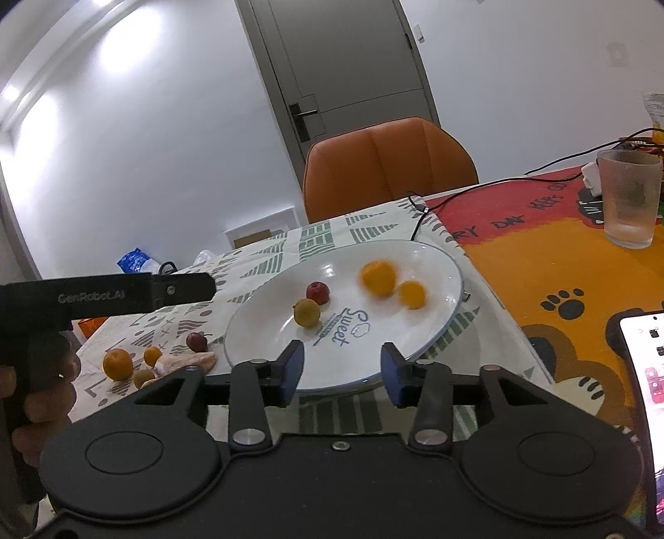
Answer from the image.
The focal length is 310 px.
| which nearer the smaller smooth orange fruit located at (411, 294) vs the shiny red fruit located at (318, 292) | the smaller smooth orange fruit |
| the smaller smooth orange fruit located at (411, 294) breadth | 2.4 cm |
| the dull yellow-green fruit located at (307, 313) camera distance | 27.7 cm |
